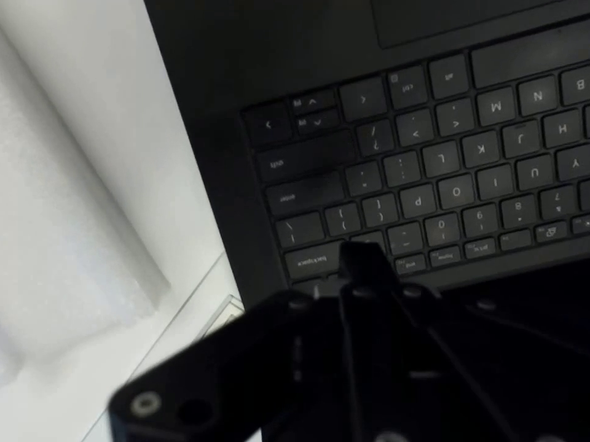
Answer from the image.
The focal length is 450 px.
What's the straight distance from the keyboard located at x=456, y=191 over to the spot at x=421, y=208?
18 mm.
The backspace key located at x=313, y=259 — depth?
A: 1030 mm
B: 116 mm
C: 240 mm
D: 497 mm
C
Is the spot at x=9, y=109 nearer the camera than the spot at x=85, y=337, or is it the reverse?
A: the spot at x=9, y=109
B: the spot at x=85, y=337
A
